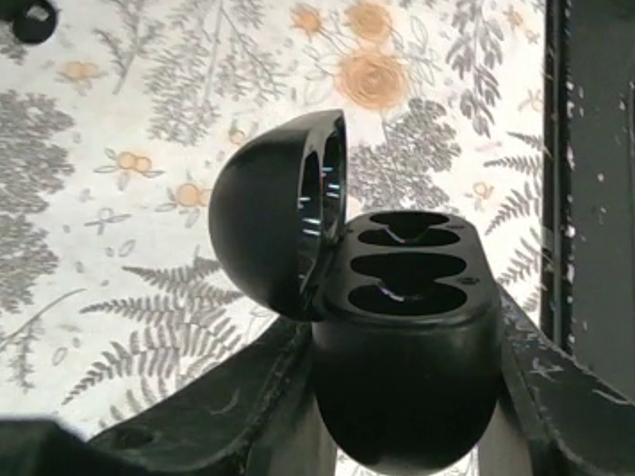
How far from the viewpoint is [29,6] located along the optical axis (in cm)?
31.2

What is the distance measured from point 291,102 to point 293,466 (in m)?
0.365

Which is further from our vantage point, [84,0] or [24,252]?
[84,0]

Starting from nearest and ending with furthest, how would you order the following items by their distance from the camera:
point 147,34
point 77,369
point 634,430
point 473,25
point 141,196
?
point 634,430 < point 77,369 < point 141,196 < point 147,34 < point 473,25

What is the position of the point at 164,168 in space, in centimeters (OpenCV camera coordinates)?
(-7.9, -3.7, 41.7)

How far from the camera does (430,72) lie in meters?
0.459

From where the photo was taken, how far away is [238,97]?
437 millimetres

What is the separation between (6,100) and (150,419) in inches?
14.76

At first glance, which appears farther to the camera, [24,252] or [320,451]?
[24,252]

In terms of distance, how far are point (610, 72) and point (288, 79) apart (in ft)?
0.687

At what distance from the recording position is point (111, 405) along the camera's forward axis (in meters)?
0.373

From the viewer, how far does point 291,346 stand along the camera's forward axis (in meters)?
0.109

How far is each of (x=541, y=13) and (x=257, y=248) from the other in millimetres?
443

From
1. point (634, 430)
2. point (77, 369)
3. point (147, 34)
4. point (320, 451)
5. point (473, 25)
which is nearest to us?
point (634, 430)

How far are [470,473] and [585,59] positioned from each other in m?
0.270

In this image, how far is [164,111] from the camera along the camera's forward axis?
1.406ft

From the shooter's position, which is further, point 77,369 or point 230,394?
point 77,369

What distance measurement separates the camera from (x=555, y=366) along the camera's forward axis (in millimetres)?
96

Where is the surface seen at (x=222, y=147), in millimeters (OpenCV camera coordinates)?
(-50, -50, 425)

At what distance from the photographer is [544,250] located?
42.8cm

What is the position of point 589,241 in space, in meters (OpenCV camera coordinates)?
(0.159, 0.002, 0.432)

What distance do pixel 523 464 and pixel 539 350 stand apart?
3.1 cm

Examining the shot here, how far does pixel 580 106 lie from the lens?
1.521ft
